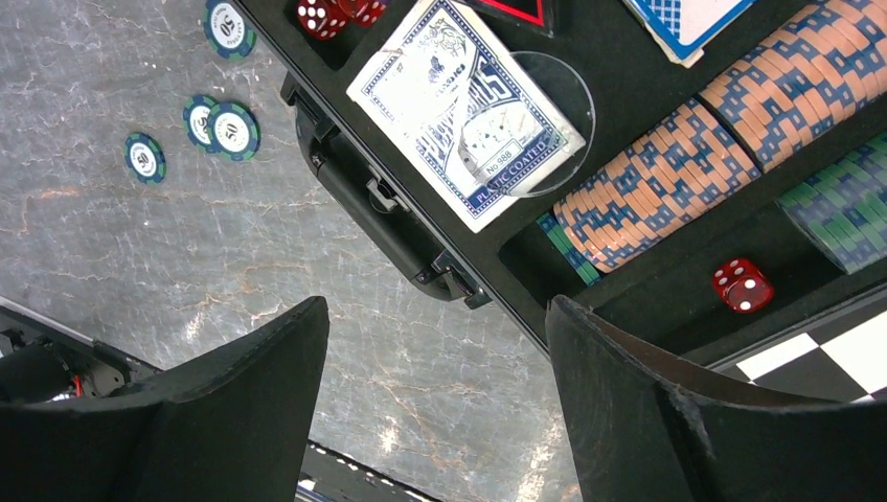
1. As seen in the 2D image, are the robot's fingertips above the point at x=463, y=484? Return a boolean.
True.
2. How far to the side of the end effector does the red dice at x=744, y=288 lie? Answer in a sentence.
The horizontal offset in the image from the tool tip to the red dice at x=744, y=288 is 13.3 centimeters right.
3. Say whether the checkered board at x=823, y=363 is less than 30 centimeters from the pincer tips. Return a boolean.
True
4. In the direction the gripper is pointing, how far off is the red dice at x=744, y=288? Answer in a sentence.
Along where the gripper points, the separation between its tips and the red dice at x=744, y=288 is 3.0 centimeters.
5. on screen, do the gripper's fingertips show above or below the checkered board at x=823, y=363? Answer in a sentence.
The gripper's fingertips appear above the checkered board at x=823, y=363 in the image.
